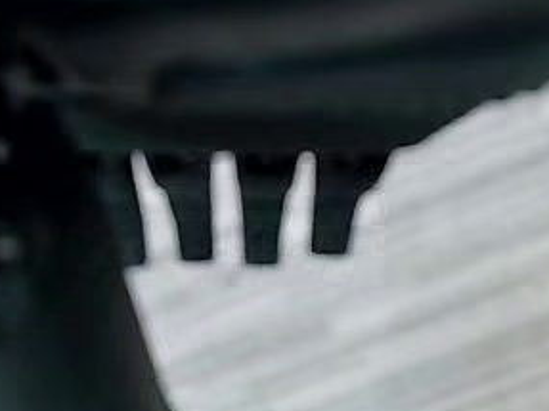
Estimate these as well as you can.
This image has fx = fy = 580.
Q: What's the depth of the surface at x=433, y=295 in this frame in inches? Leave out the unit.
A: 24.1
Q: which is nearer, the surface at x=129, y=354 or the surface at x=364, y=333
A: surface at x=129, y=354
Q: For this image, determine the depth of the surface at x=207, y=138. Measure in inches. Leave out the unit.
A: 2.9
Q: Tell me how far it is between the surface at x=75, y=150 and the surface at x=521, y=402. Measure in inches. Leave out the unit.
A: 23.3
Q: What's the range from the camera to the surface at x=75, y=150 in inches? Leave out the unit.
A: 3.0
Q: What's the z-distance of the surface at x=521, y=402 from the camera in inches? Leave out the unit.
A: 22.2
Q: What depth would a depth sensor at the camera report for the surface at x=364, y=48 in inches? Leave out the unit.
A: 2.2
